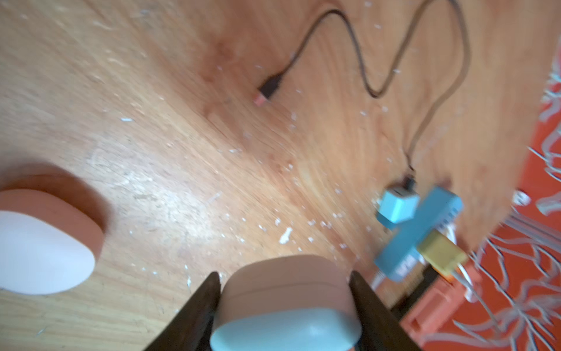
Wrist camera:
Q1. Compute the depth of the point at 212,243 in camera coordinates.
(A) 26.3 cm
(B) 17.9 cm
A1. B

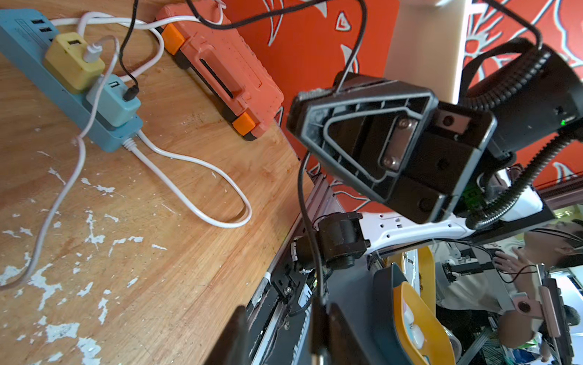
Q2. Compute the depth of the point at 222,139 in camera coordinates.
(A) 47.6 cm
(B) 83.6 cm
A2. A

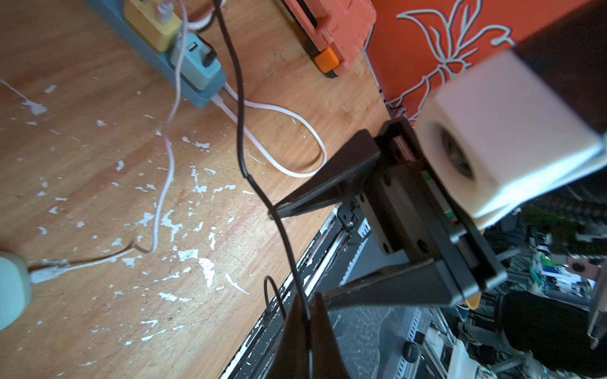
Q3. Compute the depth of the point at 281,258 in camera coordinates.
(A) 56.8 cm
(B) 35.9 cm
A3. B

